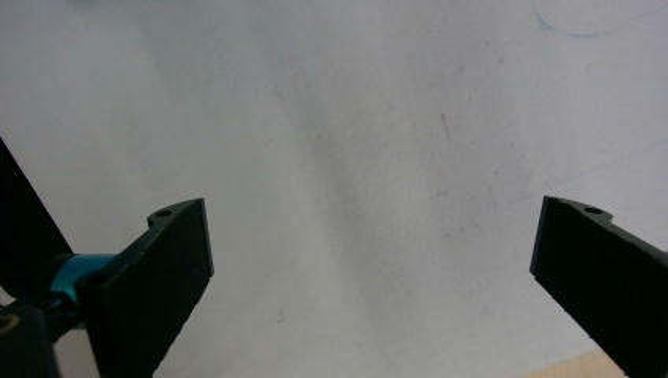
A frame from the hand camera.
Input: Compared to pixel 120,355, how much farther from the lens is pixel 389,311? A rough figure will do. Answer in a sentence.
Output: The depth of pixel 389,311 minus the depth of pixel 120,355 comes out to 159mm.
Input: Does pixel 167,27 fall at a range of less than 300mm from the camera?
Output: Yes.
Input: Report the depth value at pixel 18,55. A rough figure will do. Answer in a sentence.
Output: Along the camera's viewing axis, pixel 18,55 is 185mm out.
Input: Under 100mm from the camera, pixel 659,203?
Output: No.
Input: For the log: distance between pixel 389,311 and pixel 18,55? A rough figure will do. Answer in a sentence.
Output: The direct distance between pixel 389,311 and pixel 18,55 works out to 259mm.
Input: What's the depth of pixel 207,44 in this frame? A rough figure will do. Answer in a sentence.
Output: From the lens, pixel 207,44 is about 184mm away.
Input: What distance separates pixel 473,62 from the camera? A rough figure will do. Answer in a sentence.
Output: From the viewpoint of this photo, pixel 473,62 is 187mm away.
